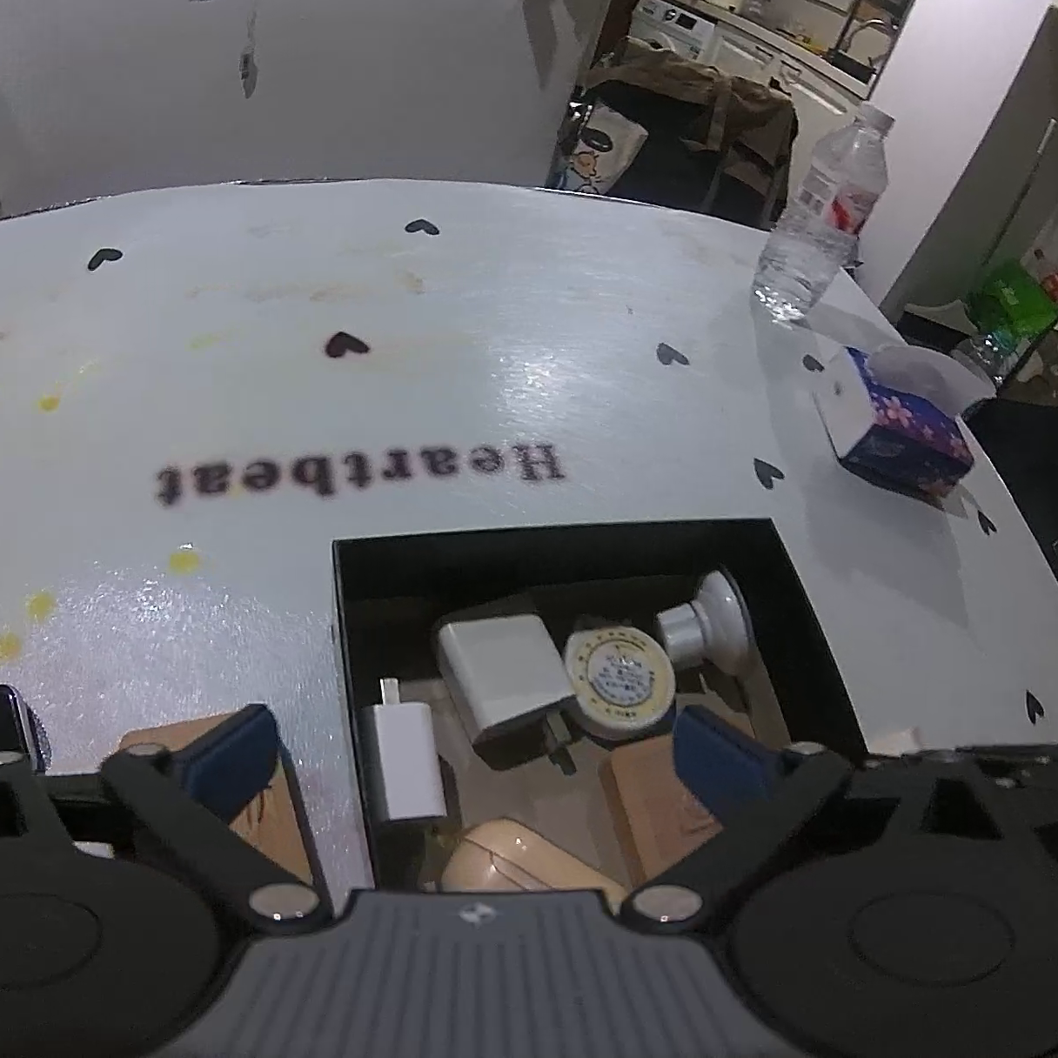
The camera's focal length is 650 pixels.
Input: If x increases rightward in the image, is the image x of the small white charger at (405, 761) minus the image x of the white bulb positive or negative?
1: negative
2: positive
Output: 1
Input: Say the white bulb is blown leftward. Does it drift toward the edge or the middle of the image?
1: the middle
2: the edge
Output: 1
